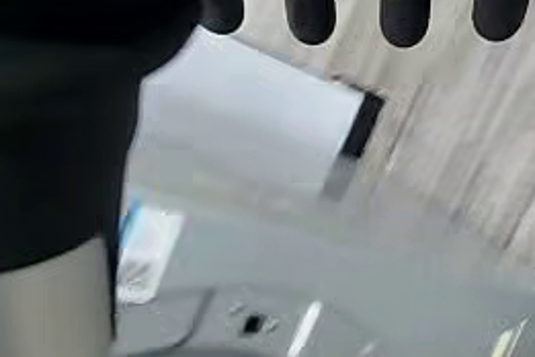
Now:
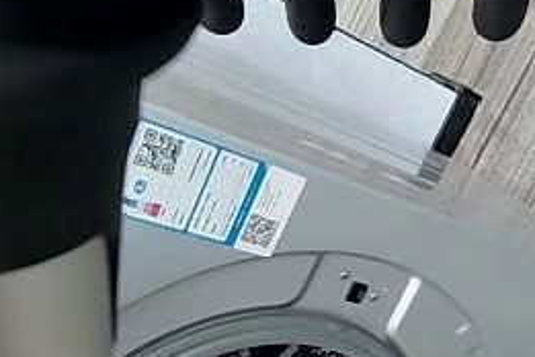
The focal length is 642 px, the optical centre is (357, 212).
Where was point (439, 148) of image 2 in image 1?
[348, 152]
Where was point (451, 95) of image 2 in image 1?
[355, 100]
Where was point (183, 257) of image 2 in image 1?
hidden
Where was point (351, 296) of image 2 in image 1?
[246, 329]
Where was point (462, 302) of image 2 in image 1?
[366, 321]
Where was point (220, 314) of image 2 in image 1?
out of view
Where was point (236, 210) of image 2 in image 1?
hidden
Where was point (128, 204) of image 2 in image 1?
out of view
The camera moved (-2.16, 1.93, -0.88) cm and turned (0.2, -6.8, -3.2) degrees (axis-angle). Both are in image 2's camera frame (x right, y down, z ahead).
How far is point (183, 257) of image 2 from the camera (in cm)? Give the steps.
Match in image 1: hidden, so can't triangulate
Depth ≈ 42.3 cm
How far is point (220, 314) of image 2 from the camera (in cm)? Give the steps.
Match in image 1: out of view, so can't triangulate
Depth ≈ 45.1 cm
